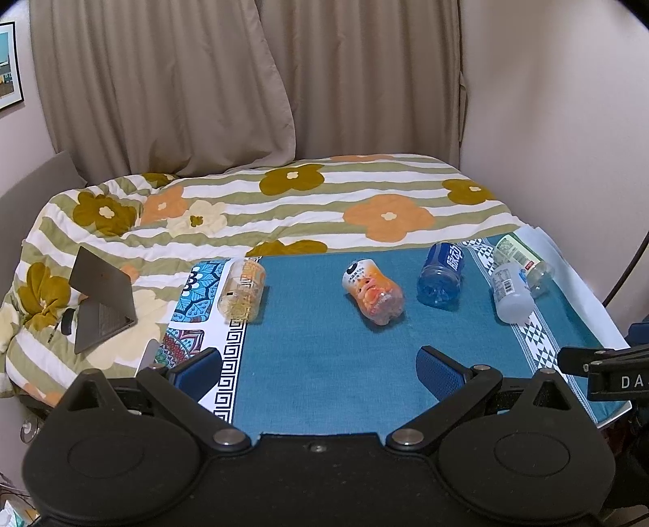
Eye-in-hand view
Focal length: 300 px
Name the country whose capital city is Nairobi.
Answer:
Kenya
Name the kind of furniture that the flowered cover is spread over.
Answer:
The flowered cover is spread over a bed.
I want to know how far the grey half-open laptop near (102,298) is from the camera.
Answer:
0.627 m
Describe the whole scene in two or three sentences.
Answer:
Several plastic bottles lie on a blue cloth with patterned borders, in front of a bed with a striped, flowered cover. A grey folded device sits on the bed to the left, and curtains hang behind it. The black jaws of a gripper reach in from the bottom of the view.
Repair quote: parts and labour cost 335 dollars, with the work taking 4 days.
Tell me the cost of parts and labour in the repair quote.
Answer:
Parts and labour cost 335 dollars.
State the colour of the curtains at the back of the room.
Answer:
The curtains are a greyish brown.
